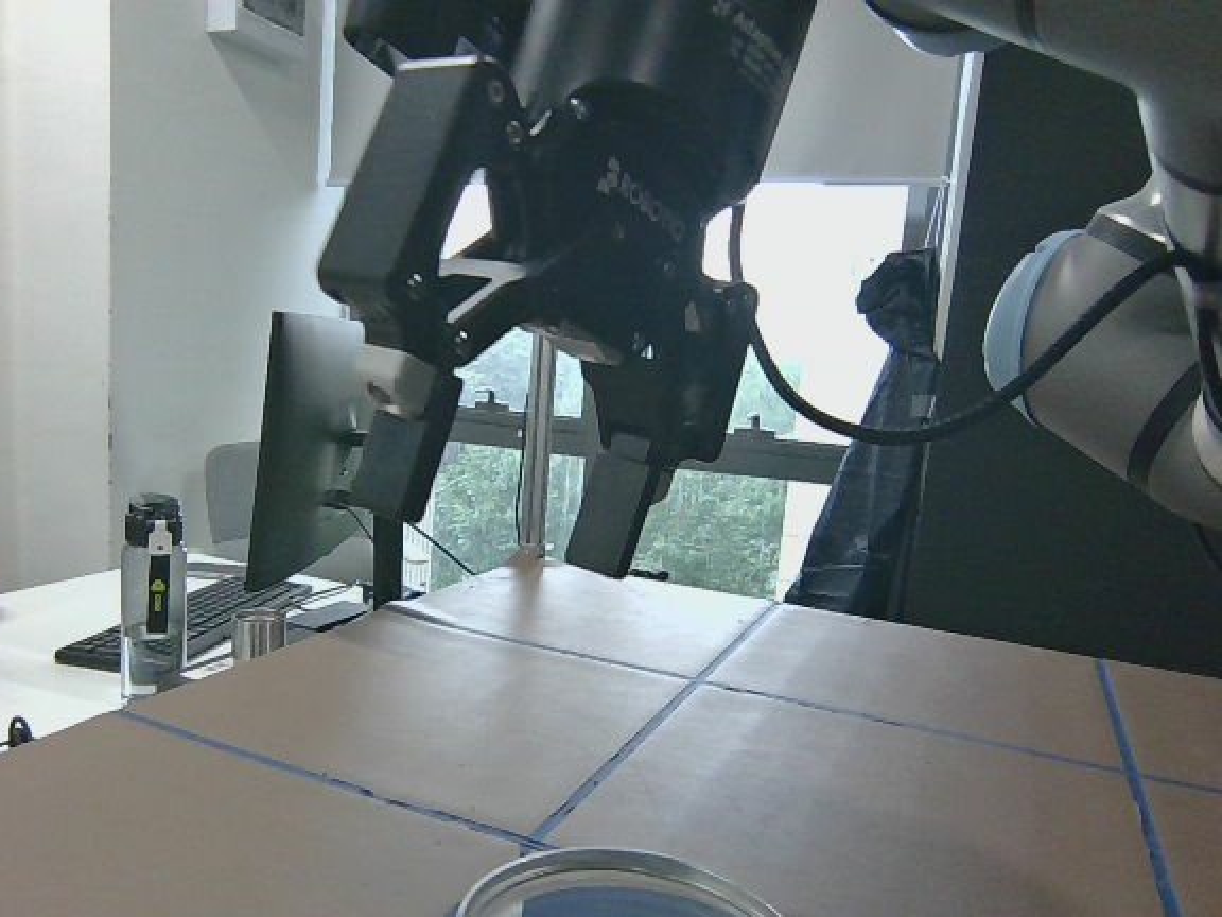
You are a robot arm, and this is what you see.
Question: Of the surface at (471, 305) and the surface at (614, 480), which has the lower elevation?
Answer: the surface at (614, 480)

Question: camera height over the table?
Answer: ~13.2 inches

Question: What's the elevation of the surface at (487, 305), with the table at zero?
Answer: ~13.5 inches

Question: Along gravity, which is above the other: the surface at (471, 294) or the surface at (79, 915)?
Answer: the surface at (471, 294)

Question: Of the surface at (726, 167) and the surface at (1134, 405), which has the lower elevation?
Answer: the surface at (1134, 405)

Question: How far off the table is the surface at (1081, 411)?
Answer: ~12.7 inches

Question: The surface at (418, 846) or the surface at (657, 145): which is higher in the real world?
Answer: the surface at (657, 145)

